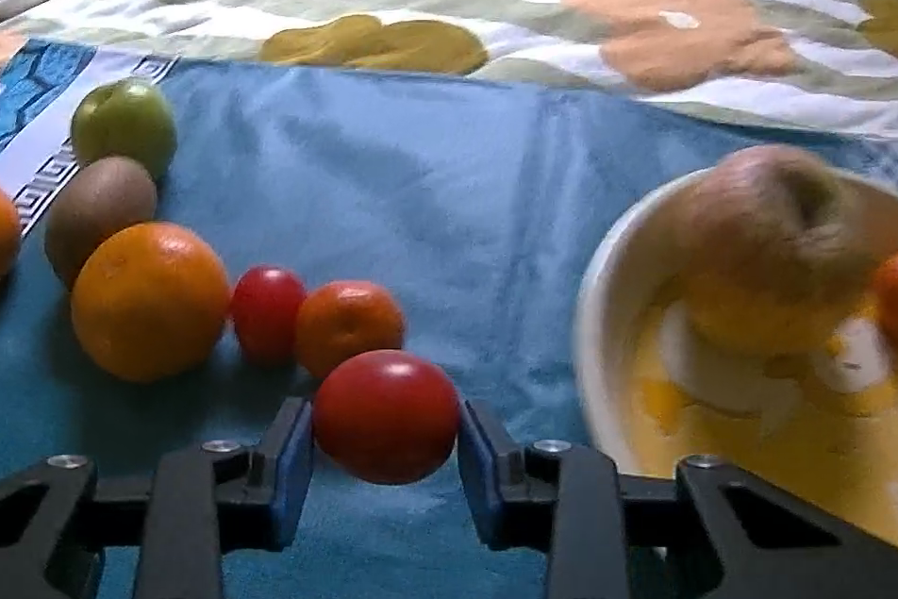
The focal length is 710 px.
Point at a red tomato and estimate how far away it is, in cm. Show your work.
Pixel: (383, 411)
Edge pixels: (386, 350), (386, 484)
Apparent size = 484 − 350 = 134 px
Real size ≈ 2.7 cm
Distance = focal length × real size ÷ apparent size = 710 × 2.7 ÷ 134 = 14.3 cm
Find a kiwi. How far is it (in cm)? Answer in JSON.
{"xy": [111, 194], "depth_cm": 27.1}
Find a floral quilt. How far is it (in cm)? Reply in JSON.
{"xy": [688, 3], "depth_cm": 79.6}
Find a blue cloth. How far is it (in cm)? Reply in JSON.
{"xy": [477, 198], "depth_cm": 30.8}
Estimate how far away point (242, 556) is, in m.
0.202
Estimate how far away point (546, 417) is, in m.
0.225
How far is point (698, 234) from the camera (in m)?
0.210
